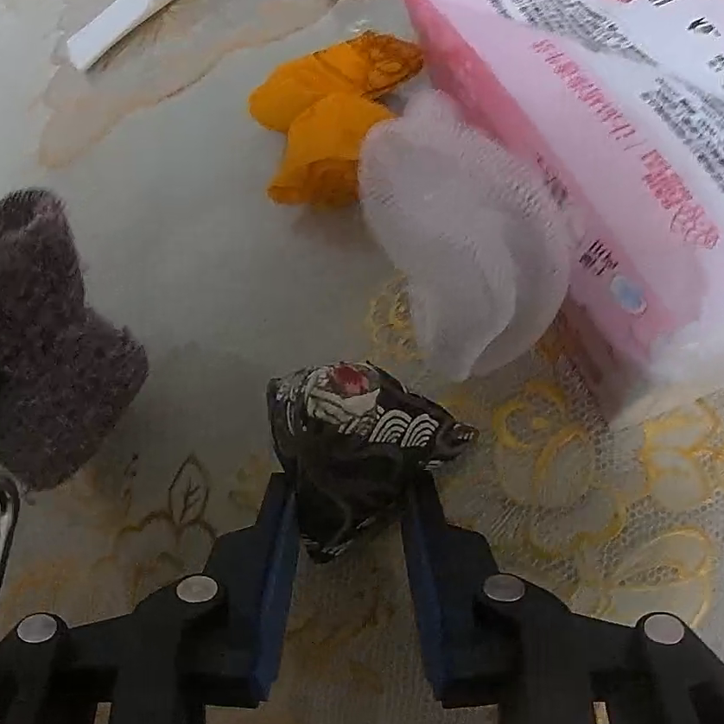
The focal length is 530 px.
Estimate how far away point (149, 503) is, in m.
0.153
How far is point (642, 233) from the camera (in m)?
0.082
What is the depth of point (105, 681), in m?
0.062
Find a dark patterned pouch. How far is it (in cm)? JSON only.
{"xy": [362, 436], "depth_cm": 10.3}
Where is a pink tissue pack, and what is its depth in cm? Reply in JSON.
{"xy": [655, 116], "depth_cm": 8.7}
